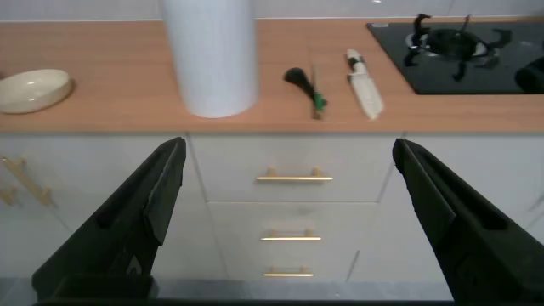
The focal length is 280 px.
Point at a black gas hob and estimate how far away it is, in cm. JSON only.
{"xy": [463, 51], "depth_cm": 62.4}
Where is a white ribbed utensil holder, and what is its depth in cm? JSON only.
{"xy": [209, 54], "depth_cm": 38.4}
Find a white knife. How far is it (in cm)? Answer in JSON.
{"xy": [365, 82], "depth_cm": 51.8}
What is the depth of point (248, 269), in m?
0.855
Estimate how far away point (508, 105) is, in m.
0.489
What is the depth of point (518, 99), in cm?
50.1
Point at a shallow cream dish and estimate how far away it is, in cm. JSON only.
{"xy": [30, 89], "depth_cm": 53.7}
